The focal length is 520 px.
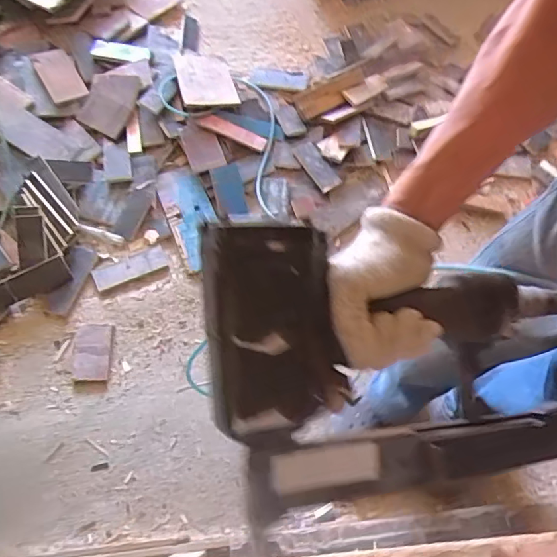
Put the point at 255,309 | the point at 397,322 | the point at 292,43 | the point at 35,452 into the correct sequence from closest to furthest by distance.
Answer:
the point at 255,309 → the point at 397,322 → the point at 35,452 → the point at 292,43

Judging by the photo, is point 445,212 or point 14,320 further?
point 14,320

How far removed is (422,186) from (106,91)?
1.28 metres

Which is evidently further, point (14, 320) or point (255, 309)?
point (14, 320)

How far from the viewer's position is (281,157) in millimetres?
1482

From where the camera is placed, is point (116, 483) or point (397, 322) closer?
point (397, 322)

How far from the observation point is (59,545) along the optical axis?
42.71 inches

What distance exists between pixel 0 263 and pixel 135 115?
52.1 cm

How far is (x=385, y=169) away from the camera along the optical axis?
59.00 inches

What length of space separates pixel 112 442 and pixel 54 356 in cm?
25.0

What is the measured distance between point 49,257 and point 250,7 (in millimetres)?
1107

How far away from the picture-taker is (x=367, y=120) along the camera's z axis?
152.4 cm

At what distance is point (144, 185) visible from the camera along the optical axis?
140.5cm

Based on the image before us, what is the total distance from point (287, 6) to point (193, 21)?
1.180 ft

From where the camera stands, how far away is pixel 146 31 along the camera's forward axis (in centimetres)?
158.2

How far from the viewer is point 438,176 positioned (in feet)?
1.27

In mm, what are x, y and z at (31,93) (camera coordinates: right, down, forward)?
(-682, -511, 1434)

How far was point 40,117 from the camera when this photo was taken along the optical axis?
1.42 meters

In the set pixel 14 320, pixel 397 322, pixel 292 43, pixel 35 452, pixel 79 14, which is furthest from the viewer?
pixel 292 43

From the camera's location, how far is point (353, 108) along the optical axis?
4.990ft

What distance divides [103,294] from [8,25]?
0.82 metres

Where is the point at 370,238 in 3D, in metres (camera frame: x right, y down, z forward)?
(0.070, -0.031, 0.394)

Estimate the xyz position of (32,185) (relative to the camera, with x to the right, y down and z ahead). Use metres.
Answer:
(-0.605, -0.229, 1.288)
